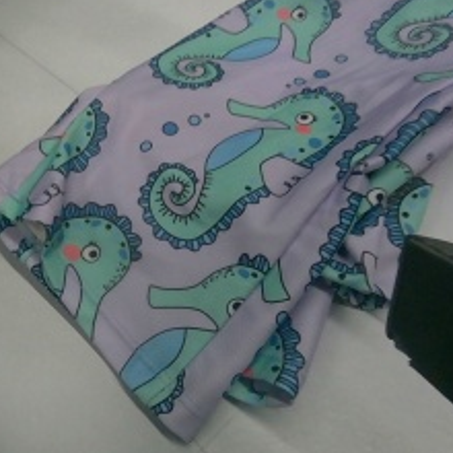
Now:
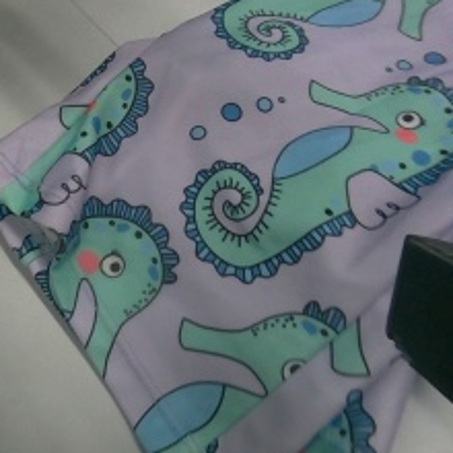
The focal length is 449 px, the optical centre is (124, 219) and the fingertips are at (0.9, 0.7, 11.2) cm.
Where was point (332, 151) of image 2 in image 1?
[248, 146]
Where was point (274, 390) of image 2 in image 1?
[224, 324]
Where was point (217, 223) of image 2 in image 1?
[168, 210]
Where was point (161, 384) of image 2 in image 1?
[137, 337]
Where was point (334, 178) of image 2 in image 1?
[251, 164]
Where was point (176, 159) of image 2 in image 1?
[131, 167]
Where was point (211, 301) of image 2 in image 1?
[169, 269]
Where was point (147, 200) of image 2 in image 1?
[112, 200]
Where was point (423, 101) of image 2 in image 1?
[314, 104]
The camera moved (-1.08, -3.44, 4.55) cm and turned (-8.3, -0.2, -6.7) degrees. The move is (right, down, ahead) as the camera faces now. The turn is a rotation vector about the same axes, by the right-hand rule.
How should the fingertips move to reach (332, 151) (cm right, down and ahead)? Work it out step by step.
In image 1: (248, 146)
Lens distortion: small
Without the rotation = (248, 146) rotated by (8.3, 0.2, 6.7) degrees = (266, 93)
Parallax in x = 266 − 332 = -66 px
Pixels from centre = 266 − 124 = 142 px
Depth = (focal length × move right − pixels from centre × move ahead) / parallax = (449 × (-1.08) − 142 × 4.55) / (-66) = (-484.92 − 646.1) / (-66) = -1131.02 / (-66) = 17.1 cm
Right of the camera = (x − centre x) × depth / focal length = (332 − 124) × 17.1 / 449 = 7.9 cm
Down from the camera = (y − centre y) × depth / focal length = (151 − 219) × 17.1 / 449 = -2.6 cm
Offset = (right, down, depth) − fingertips = (7.9, -2.6, 17.1) − (0.9, 0.7, 11.2) = (7.0, -3.3, 5.9) cm
Would closing now pinch that exact spot? no
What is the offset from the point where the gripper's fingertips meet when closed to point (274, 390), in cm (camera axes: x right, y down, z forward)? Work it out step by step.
In image 1: (224, 324)
Lens distortion: small
Without the rotation = (224, 324) rotated by (8.3, 0.2, 6.7) degrees = (214, 268)
Parallax in y = 268 − 390 = -122 px
Pixels from centre = 268 − 219 = 49 px
Depth = (focal length × move down − pixels from centre × move ahead) / parallax = (449 × (-3.44) − 49 × 4.55) / (-122) = (-1544.56 − 222.95) / (-122) = -1767.51 / (-122) = 14.5 cm
Right of the camera = (x − centre x) × depth / focal length = (274 − 124) × 14.5 / 449 = 4.8 cm
Down from the camera = (y − centre y) × depth / focal length = (390 − 219) × 14.5 / 449 = 5.5 cm
Offset = (right, down, depth) − fingertips = (4.8, 5.5, 14.5) − (0.9, 0.7, 11.2) = (3.9, 4.8, 3.3) cm
Would closing now pinch that exact spot? no
